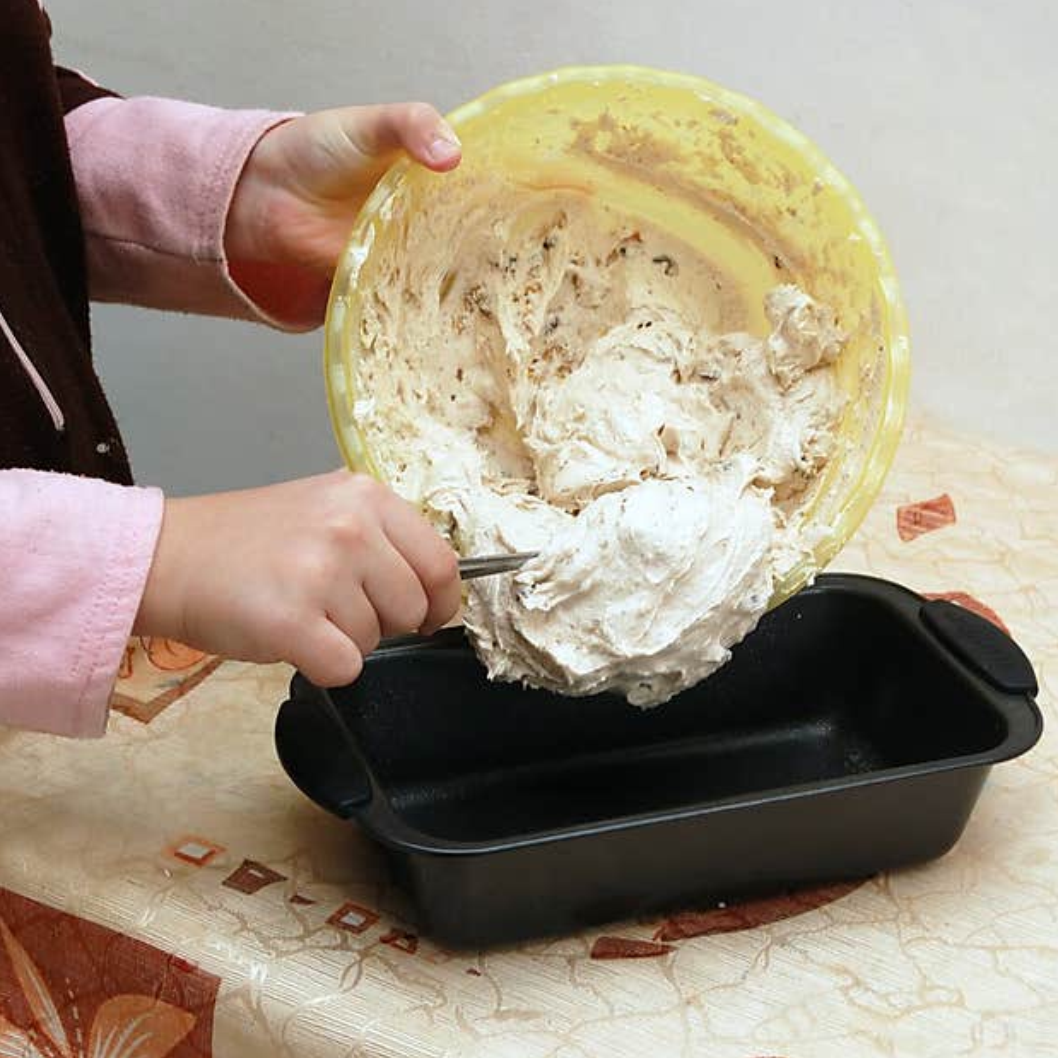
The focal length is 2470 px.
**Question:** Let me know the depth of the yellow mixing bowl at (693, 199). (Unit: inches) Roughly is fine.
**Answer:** 38 in

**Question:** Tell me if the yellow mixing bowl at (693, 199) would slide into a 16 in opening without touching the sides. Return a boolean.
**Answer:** true

